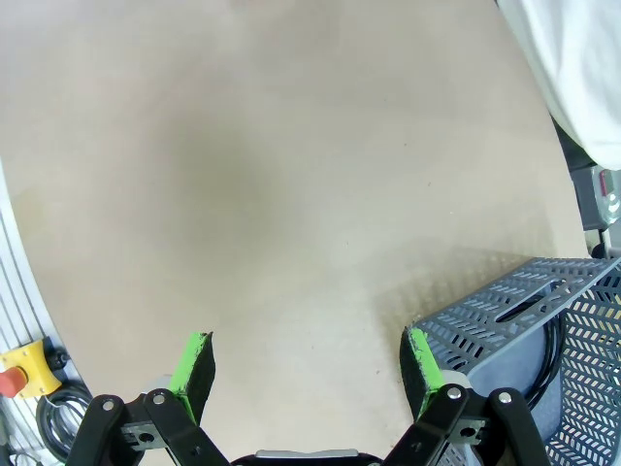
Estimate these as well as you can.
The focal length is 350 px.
Prompt: From where this photo was taken, how far away is the surface at (x=235, y=193)?
Response: ~294mm.

Prompt: From the surface at (x=235, y=193), how far is the surface at (x=484, y=254)?
Response: ~253mm.

Prompt: How far is the surface at (x=535, y=326) from where the picture was taken?
Response: ~211mm.

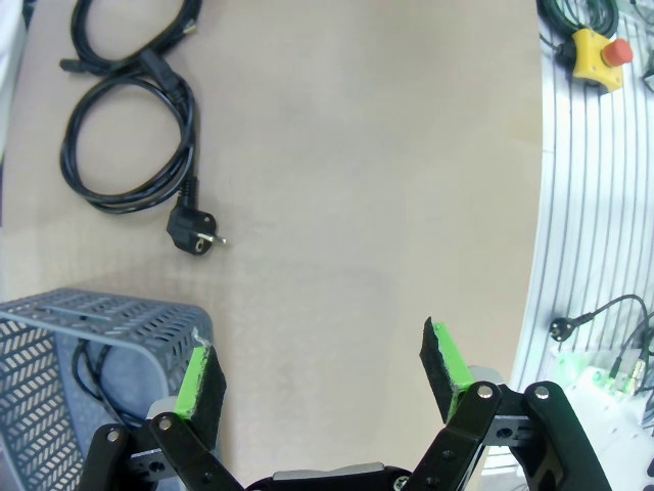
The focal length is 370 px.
Prompt: From where this photo was taken, how far away is the surface at (x=533, y=28)?
Response: ~289mm.

Prompt: From the surface at (x=72, y=350), how far is the surface at (x=533, y=28)?
Response: ~606mm.

Prompt: How far is the surface at (x=72, y=350) from where the picture was taken?
Response: ~338mm.

